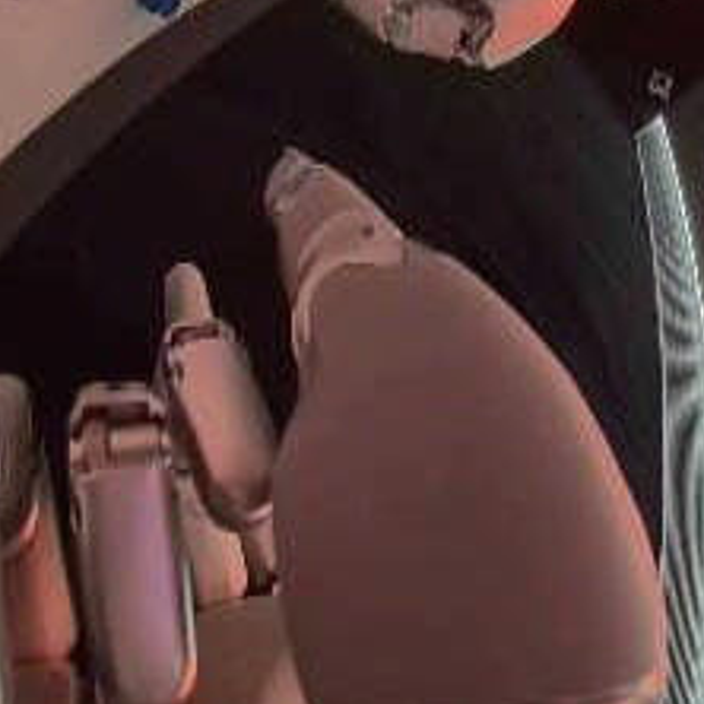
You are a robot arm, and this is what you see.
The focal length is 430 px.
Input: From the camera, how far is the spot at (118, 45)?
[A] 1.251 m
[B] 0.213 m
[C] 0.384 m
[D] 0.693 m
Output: B
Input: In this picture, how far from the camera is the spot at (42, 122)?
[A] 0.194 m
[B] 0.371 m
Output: A
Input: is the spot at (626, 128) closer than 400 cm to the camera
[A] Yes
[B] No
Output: A
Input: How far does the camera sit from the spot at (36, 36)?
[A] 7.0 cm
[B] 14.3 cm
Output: B
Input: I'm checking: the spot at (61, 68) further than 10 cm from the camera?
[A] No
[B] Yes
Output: B
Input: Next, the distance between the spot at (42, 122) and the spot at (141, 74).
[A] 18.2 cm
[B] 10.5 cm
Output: B
